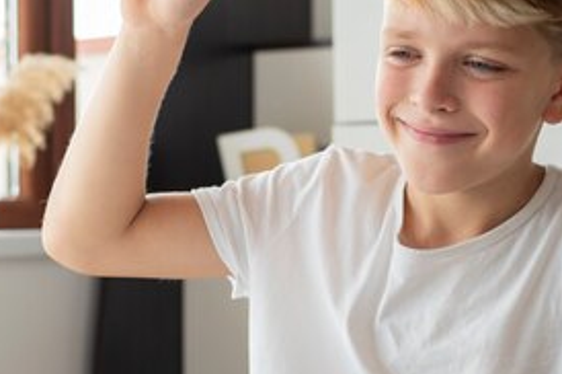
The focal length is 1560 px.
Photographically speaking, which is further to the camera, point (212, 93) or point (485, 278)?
point (212, 93)

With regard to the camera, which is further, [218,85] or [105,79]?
[218,85]

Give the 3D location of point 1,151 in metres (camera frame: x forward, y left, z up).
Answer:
(3.45, 0.62, 0.08)

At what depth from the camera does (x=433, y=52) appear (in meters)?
1.36

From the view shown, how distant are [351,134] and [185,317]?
0.71 meters

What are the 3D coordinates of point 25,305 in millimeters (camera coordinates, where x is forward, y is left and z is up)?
(3229, 532, -245)

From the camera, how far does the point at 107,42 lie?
3624mm

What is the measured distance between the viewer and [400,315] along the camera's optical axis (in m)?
1.44

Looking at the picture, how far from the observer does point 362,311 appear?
1.46 m

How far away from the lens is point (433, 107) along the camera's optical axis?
136cm

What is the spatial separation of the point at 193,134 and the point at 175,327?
430 mm

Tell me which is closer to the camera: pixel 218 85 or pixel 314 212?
pixel 314 212

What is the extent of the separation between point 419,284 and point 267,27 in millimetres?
2166

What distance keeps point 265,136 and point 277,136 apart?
0.04m

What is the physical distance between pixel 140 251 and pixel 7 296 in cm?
168

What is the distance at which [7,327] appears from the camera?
3181mm

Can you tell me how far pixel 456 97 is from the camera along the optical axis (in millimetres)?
1359

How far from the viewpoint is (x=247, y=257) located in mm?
1551

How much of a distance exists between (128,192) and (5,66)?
207 centimetres

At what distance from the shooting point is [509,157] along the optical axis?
139 cm

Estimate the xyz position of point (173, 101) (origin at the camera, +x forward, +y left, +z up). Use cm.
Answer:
(349, 24, 19)
